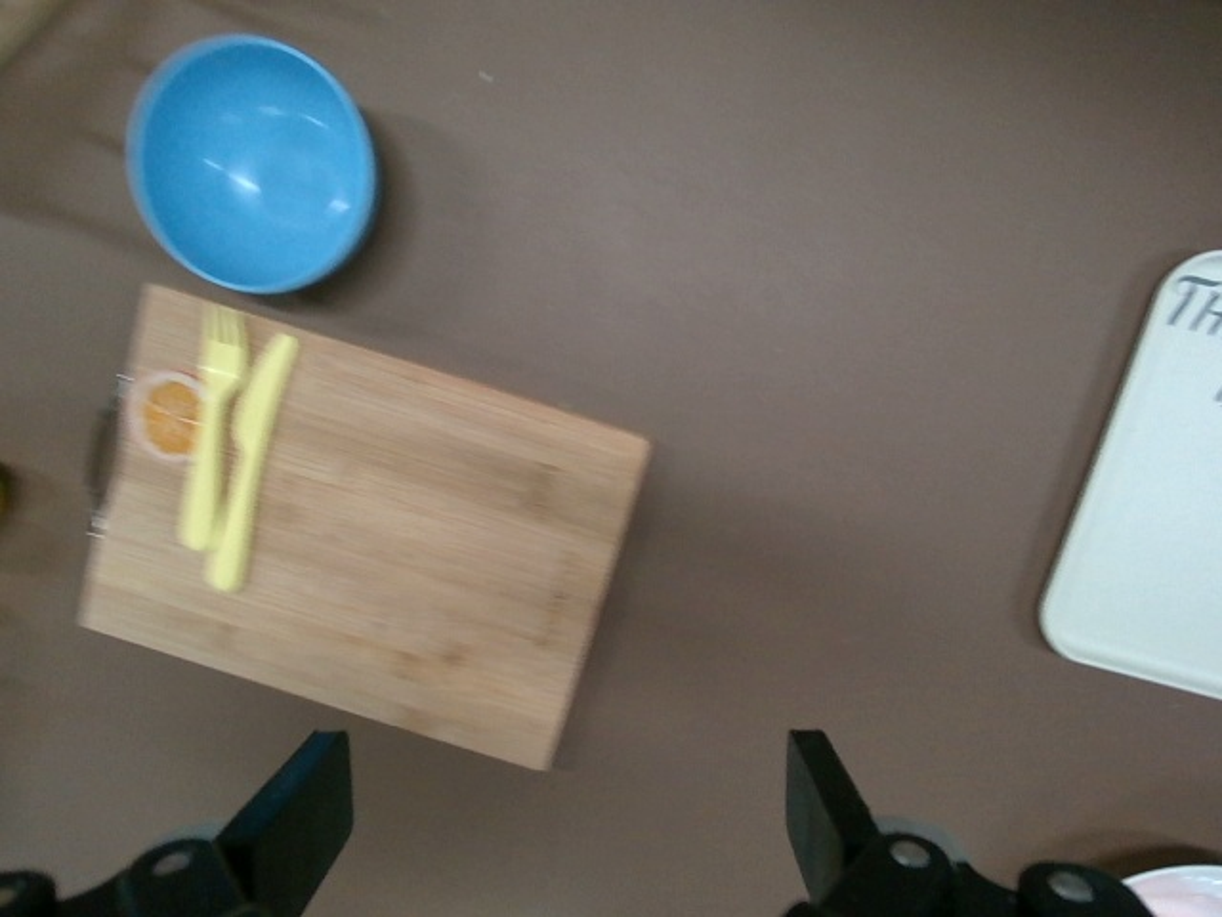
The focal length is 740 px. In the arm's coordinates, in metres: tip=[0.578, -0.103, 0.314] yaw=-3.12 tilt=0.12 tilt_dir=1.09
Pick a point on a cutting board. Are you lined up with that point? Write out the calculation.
Cutting board: at (443, 514)
Where the gripper would land: (627, 473)
Gap right in the picture ≈ -0.119 m
Gap up in the picture ≈ -0.025 m
Picture right, in the arm's axes = (cos(yaw), sin(yaw)) = (cos(-3.12), sin(-3.12)) = (-1.000, -0.022)
Picture up, in the arm's axes = (-sin(yaw), cos(yaw)) = (0.022, -1.000)
Move = gap right × picture right + gap up × picture up = -0.119 × (-1.000, -0.022) + (-0.025) × (0.022, -1.000) = (0.118, 0.028) m
Goal = tip + move = (0.578, -0.103) + (0.118, 0.028) = (0.696, -0.075) m
Length of the move = √(0.118² + 0.028²) = 0.121 m
Lined up (within 0.02 m)? 0.121 ≥ 0.02, so no
